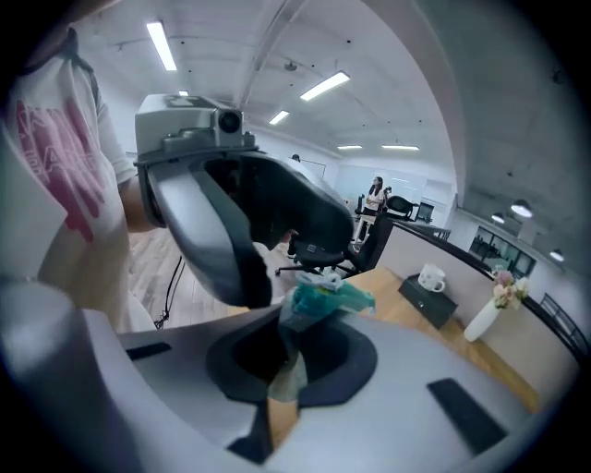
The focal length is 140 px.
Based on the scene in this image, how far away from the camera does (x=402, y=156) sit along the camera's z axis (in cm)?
384.3

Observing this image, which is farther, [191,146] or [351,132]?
[351,132]

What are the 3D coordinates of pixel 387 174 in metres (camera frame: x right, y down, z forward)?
(3.389, -2.167, 4.338)

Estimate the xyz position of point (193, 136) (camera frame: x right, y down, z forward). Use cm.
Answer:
(-8.7, -8.2, 8.7)

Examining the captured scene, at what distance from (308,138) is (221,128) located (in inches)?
238.37

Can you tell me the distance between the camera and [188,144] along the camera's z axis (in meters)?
0.086

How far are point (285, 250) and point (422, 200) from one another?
465.9cm

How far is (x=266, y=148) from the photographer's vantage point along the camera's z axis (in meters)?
4.811

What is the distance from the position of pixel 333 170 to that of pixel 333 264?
544.8 cm

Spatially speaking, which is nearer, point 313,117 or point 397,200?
point 397,200

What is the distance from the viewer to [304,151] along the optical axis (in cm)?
510.6

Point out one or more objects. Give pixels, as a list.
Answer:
- pouch (319, 300)

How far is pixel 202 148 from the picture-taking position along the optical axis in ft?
0.313

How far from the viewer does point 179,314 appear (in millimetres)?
849

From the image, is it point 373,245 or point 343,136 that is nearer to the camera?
point 373,245

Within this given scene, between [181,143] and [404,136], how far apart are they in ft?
18.529

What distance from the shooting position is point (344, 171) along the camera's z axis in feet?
17.805

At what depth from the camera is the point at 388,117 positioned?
2.802 m
